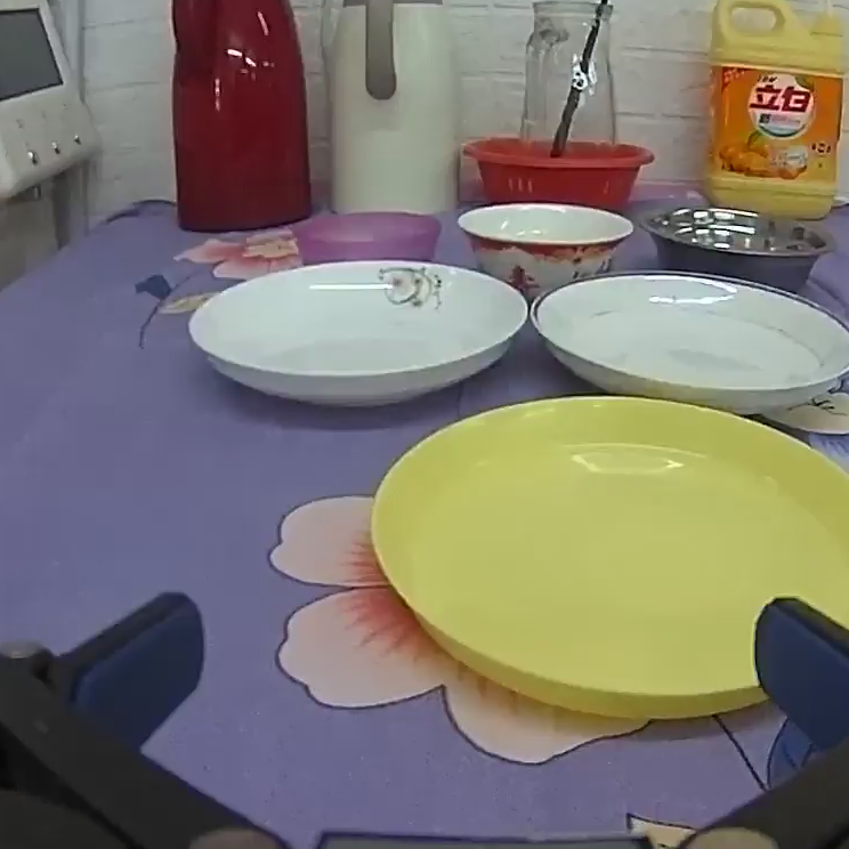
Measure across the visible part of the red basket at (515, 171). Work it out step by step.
Physical size ≈ 14.9 cm
Edge pixels: (478, 168), (635, 177)
Size in the image = √((635 − 478)² + (177 − 168)²) = 157 px
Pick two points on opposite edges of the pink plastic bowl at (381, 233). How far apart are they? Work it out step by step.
Physical size ≈ 9.4 cm
Edge pixels: (297, 239), (438, 235)
Size in the image = √((438 − 297)² + (239 − 235)²) = 141 px
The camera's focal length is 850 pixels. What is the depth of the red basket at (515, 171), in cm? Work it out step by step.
Depth = focal length × physical size / size in the image = 850 × 14.9 / 157 = 80.7 cm
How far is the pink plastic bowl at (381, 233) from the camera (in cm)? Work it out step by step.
Depth = focal length × physical size / size in the image = 850 × 9.4 / 141 = 56.7 cm
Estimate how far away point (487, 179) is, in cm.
80.0
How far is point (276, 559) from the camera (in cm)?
29.5
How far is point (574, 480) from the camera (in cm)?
34.6
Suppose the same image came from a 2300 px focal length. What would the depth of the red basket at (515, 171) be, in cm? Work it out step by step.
Depth = focal length × physical size / size in the image = 2300 × 14.9 / 157 = 218.3 cm
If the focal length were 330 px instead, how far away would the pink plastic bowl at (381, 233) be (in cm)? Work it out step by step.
Depth = focal length × physical size / size in the image = 330 × 9.4 / 141 = 22.0 cm
